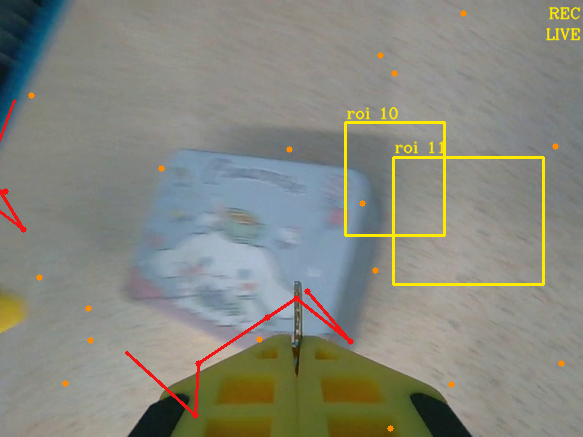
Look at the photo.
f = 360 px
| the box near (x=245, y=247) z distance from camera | 24.4 centimeters |
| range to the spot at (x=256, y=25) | 40.8 centimeters |
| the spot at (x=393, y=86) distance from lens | 31.5 centimeters |
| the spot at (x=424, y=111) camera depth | 29.7 centimeters |
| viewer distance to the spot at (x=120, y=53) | 50.7 centimeters |
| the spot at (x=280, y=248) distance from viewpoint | 23.2 centimeters |
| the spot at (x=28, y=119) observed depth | 56.3 centimeters |
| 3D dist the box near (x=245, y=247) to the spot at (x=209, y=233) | 3.3 centimeters |
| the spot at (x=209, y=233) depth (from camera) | 25.9 centimeters |
